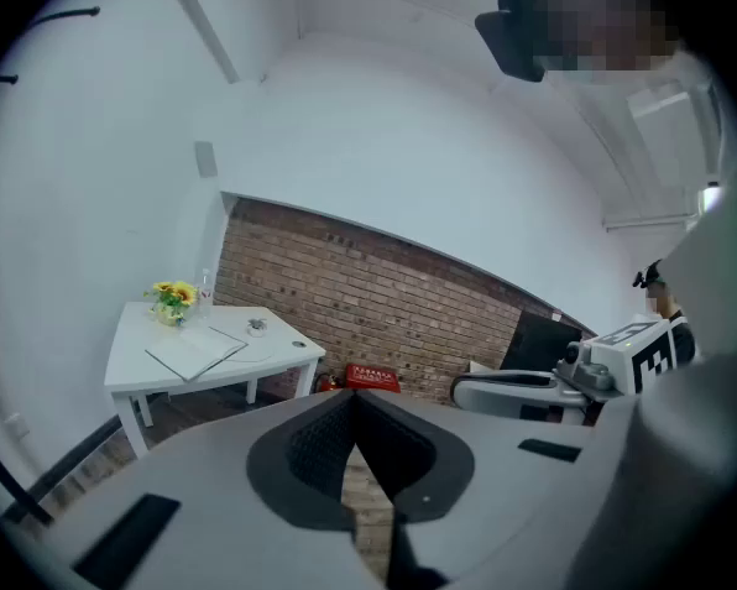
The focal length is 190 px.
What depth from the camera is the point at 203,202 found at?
0.829 meters

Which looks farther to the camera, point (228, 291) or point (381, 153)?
point (228, 291)

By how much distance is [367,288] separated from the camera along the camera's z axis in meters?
1.223

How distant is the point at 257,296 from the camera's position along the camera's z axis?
1.135 metres

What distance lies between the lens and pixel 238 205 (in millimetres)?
1049

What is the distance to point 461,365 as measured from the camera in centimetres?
139.7

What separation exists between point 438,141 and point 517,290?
1.319 m

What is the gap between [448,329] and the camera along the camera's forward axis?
1.339 m

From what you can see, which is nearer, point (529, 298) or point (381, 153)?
point (381, 153)

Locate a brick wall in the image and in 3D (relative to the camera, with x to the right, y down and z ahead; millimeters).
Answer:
(372, 304), at (29, 66, 1240)

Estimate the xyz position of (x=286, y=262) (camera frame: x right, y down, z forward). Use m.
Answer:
(-0.532, -0.210, 1.138)

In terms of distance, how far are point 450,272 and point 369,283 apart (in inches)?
23.45

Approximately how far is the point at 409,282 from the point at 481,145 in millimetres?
1126

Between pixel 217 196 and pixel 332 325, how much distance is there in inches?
44.57

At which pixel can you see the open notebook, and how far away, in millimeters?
(198, 349), 476 millimeters

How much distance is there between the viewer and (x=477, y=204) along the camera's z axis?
1066 mm

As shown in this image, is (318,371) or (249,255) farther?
(318,371)

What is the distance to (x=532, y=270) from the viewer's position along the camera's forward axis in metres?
1.196

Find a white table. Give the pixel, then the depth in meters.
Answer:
(281,342), 0.777 meters

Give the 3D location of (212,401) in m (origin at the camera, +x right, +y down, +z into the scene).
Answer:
(-1.178, 0.818, 1.042)
